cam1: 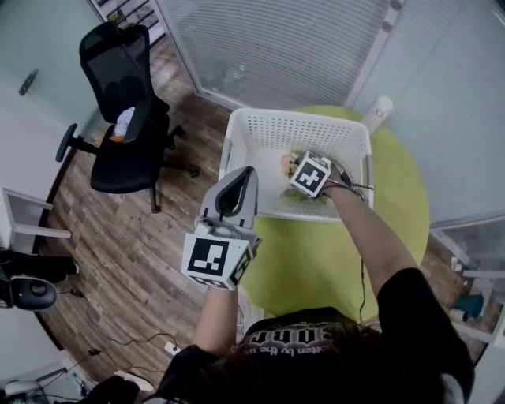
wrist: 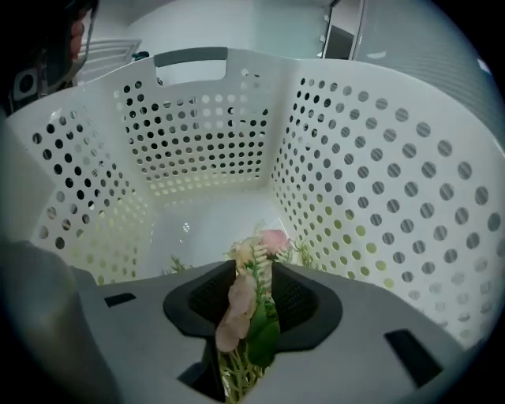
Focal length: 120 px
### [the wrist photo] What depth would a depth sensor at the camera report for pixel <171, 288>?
approximately 54 mm

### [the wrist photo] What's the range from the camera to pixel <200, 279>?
approximately 67 mm

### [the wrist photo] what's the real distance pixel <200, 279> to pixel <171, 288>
approximately 19 mm

